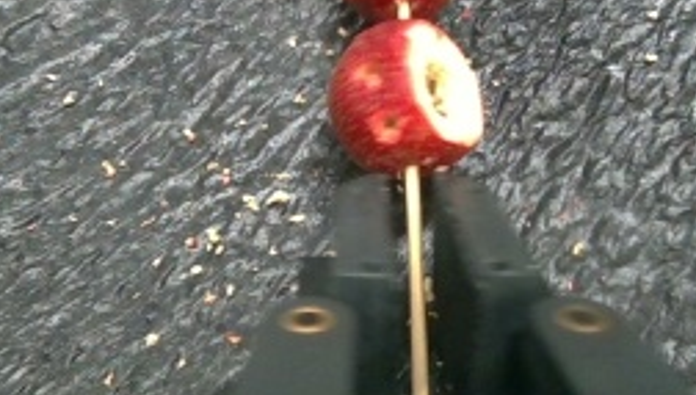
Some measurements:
<question>Work out how far point (45, 357) is from the camera's viewpoint. A rough figure will do. Reply in plain English.</question>
<answer>It's about 0.10 m away.</answer>
<question>Please compare point (321, 330) and point (573, 241) and say which is nearer to the camera. Reply in plain English.</question>
<answer>The closer one is point (321, 330).</answer>
<question>Depth reading at point (639, 31)? A rough figure will do. Reply in plain English.</question>
<answer>0.15 m, roughly.</answer>
